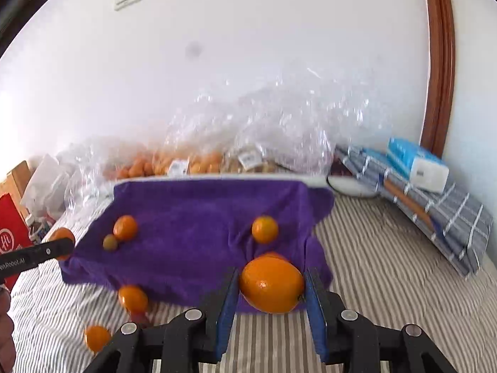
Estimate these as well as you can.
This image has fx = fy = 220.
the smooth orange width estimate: 3 centimeters
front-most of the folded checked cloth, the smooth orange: The smooth orange
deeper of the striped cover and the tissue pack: The tissue pack
